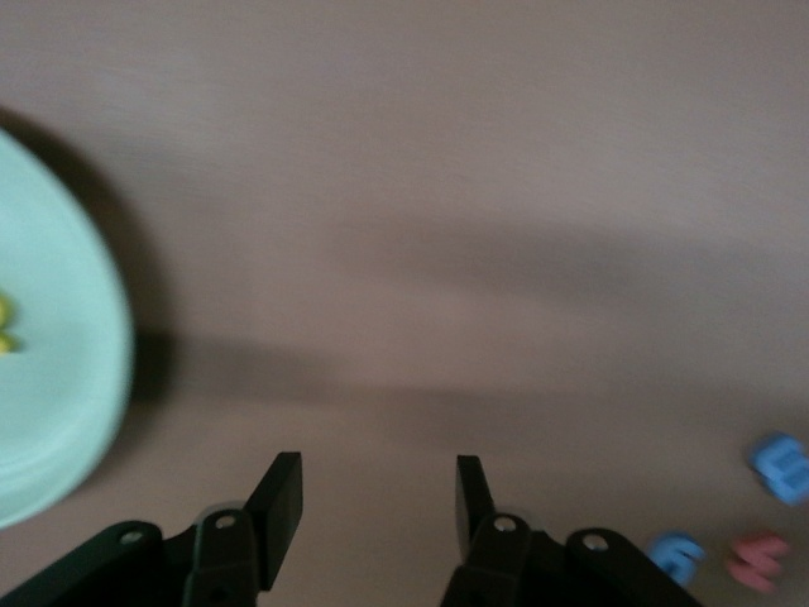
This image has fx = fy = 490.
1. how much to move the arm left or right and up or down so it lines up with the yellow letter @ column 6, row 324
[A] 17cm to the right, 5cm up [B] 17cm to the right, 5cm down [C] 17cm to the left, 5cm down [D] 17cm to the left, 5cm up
D
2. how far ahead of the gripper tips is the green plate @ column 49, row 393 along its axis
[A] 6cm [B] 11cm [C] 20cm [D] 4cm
A
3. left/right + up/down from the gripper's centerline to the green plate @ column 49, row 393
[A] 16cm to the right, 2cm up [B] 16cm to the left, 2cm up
B
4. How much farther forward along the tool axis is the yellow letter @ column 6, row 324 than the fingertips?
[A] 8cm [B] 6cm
B
